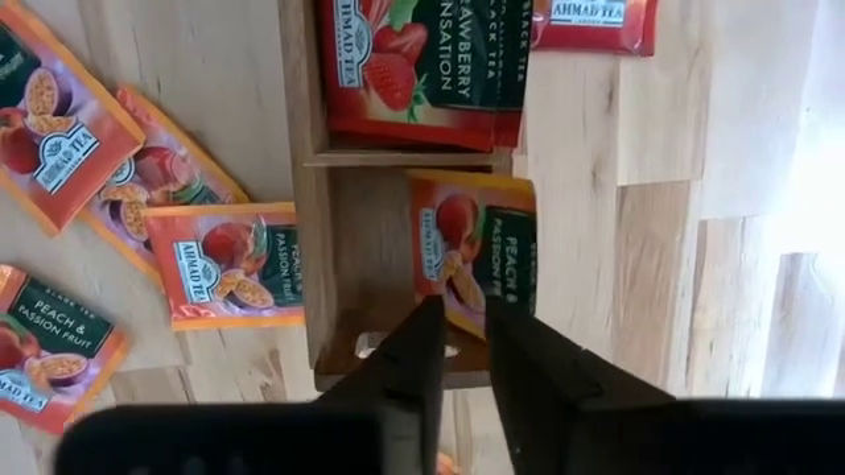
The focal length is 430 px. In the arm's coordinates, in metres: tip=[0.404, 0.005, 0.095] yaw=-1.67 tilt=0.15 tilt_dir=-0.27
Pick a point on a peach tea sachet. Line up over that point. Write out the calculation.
Peach tea sachet: pixel (225, 244)
Going straight down, the gripper lands at: (455, 257)
Error right in the image ≈ -0.102 m
Error up in the image ≈ -0.002 m
Image right, in the arm's axes = (cos(yaw), sin(yaw)) = (cos(-1.67), sin(-1.67)) = (-0.099, -0.995)
Image up, in the arm's axes = (-sin(yaw), cos(yaw)) = (0.995, -0.099)
Move = error right × image right + error up × image up = -0.102 × (-0.099, -0.995) + (-0.002) × (0.995, -0.099) = (0.008, 0.102) m
Target = tip + move = (0.404, 0.005) + (0.008, 0.102) = (0.412, 0.107) m
Length of the move = √(0.008² + 0.102²) = 0.102 m
Already lined up (within 0.02 m)? 0.102 ≥ 0.02, so no
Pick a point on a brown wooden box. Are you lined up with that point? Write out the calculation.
Brown wooden box: pixel (350, 184)
Going straight down, the gripper lands at: (455, 257)
Error right in the image ≈ -0.045 m
Error up in the image ≈ 0.025 m
Image right, in the arm's axes = (cos(yaw), sin(yaw)) = (cos(-1.67), sin(-1.67)) = (-0.099, -0.995)
Image up, in the arm's axes = (-sin(yaw), cos(yaw)) = (0.995, -0.099)
Move = error right × image right + error up × image up = -0.045 × (-0.099, -0.995) + 0.025 × (0.995, -0.099) = (0.029, 0.042) m
Target = tip + move = (0.404, 0.005) + (0.029, 0.042) = (0.433, 0.047) m
Length of the move = √(0.029² + 0.042²) = 0.051 m
Lined up (within 0.02 m)? 0.051 ≥ 0.02, so no
